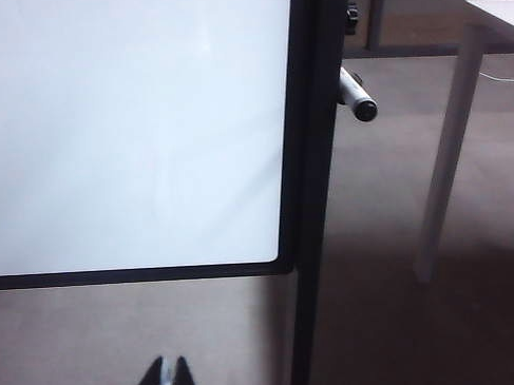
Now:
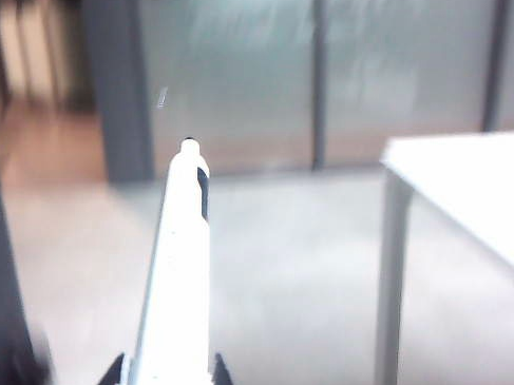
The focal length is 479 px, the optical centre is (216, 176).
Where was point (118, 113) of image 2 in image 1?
out of view
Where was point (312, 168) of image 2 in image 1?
[365, 49]
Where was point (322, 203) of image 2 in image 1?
[372, 84]
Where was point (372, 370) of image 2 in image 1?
[417, 216]
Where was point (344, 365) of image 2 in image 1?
[393, 212]
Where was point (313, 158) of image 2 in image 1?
[367, 40]
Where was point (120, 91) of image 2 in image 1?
out of view
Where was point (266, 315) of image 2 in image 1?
hidden
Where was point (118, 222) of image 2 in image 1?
hidden
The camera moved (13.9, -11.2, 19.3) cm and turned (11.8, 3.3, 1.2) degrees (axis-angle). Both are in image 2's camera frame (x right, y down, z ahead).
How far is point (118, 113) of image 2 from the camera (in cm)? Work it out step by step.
In image 1: out of view, so can't triangulate
Estimated depth: about 262.3 cm
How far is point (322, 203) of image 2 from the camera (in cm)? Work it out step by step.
In image 1: (372, 84)
Lens distortion: small
Corrected for the turn = (372, 84) rotated by (-11.8, -3.3, -1.2) degrees = (339, 182)
Disparity in y = 182 - 203 = -21 px
Pixels from centre = 182 - 176 = 6 px
Depth = (focal length * move down - pixels from centre * move ahead) / disparity = (479 * (-11.2) - 6 * 19.3) / (-21) = (-5364.8 - 115.8) / (-21) = -5480.6 / (-21) = 261.0 cm
